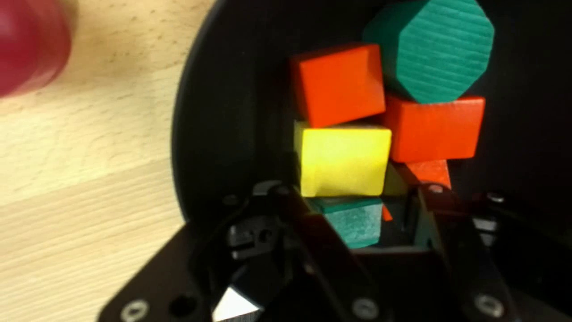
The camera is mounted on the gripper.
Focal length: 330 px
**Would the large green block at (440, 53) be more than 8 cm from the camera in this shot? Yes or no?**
yes

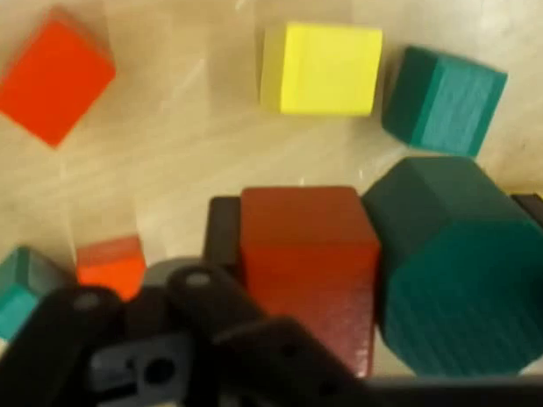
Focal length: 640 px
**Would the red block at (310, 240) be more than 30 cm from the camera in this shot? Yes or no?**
no

